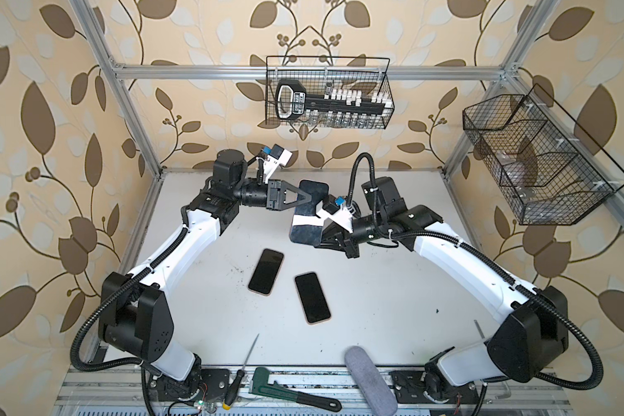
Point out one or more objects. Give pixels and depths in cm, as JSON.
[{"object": "black socket set rail", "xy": [293, 101], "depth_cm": 85.2}, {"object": "grey oblong pouch", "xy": [356, 358], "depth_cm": 76.5}]
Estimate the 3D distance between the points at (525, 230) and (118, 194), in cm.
124.9
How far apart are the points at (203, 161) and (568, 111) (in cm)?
112.1
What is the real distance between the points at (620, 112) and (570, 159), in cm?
11.7
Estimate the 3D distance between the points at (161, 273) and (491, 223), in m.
1.04
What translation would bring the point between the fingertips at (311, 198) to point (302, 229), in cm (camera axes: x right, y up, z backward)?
-1.9, -6.9, -0.3
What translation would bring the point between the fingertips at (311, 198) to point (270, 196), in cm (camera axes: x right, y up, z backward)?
-9.0, 0.4, 4.7
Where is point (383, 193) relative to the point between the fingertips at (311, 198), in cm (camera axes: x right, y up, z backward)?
14.0, 0.9, 6.8
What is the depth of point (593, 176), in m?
0.64
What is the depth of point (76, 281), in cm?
80.5
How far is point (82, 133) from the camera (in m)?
0.83
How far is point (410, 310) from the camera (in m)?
0.87
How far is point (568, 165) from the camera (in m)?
0.70
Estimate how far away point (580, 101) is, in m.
0.71
